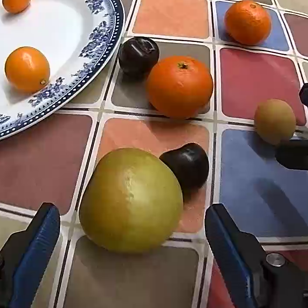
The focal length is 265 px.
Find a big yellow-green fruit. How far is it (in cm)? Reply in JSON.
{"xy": [131, 200], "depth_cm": 9.9}
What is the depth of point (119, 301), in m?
0.120
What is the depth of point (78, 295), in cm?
12.2
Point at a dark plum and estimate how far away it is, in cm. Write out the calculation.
Position in the image: (185, 165)
Endpoints: (177, 148), (202, 185)
Apparent size = sqrt((202 - 177)^2 + (185 - 148)^2) = 45 px
Actual size ≈ 2.4 cm
Distance = focal length * actual size / apparent size = 265 * 2.4 / 45 = 14.1 cm
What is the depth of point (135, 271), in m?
0.127
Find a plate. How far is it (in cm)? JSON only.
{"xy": [92, 54], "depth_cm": 18.5}
